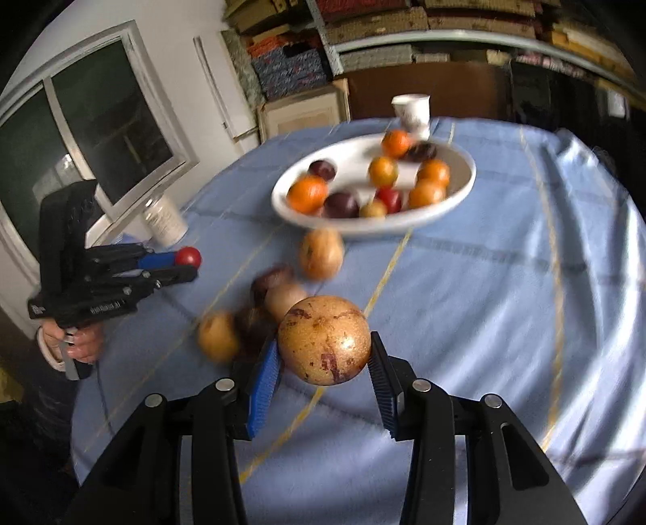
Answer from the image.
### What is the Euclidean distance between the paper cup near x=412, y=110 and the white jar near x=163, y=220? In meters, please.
0.487 m.

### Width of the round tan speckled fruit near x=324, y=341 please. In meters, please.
0.042 m.

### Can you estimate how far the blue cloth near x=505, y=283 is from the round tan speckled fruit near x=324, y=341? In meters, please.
0.163 m.

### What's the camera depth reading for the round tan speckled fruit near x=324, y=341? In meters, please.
0.100 m.

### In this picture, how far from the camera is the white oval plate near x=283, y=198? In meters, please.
0.296 m.

